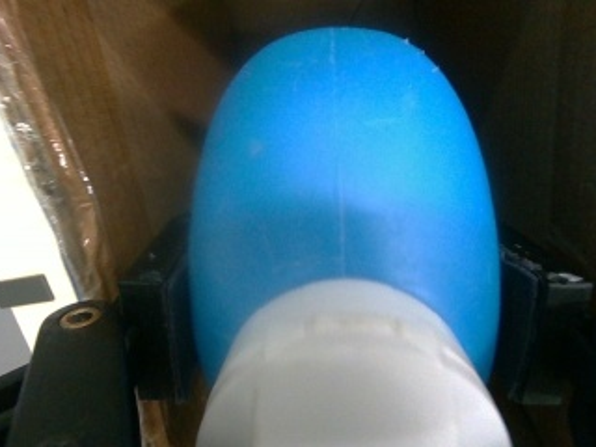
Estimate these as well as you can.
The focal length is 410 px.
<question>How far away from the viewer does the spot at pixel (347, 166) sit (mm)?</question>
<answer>It's roughly 65 mm from the lens.</answer>
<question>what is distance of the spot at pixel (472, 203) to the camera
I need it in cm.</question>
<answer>6.9 cm, roughly.</answer>
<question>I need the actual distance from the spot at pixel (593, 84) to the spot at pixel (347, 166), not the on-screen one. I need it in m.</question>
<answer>Close to 0.039 m.</answer>
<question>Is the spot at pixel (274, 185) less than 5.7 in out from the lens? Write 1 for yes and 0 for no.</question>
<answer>1</answer>
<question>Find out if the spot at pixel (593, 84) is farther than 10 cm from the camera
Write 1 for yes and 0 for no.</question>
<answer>0</answer>
